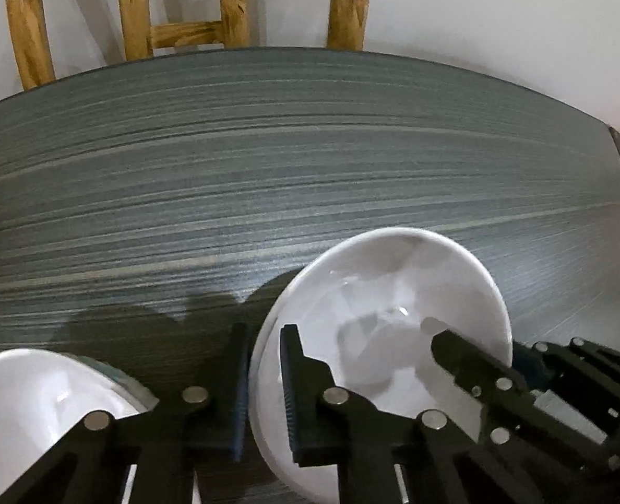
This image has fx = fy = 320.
**Could you estimate how much farther the spot at pixel x=464, y=55 is from the camera than the spot at pixel x=430, y=365?
[1] 10.4 in
[2] 18.0 in**
1

**Please tell me the depth of the spot at pixel x=336, y=438 as seen from the camera.
[1] 1.4 in
[2] 0.7 in
[3] 2.6 in**
3

**what is distance between the spot at pixel x=258, y=197 and the spot at pixel x=535, y=231
[1] 4.5 in
[2] 18.4 in
[3] 9.1 in
[4] 2.2 in**
3

**For this image, determine the depth of the spot at pixel x=258, y=197.
[1] 6.7 in
[2] 4.4 in**
1

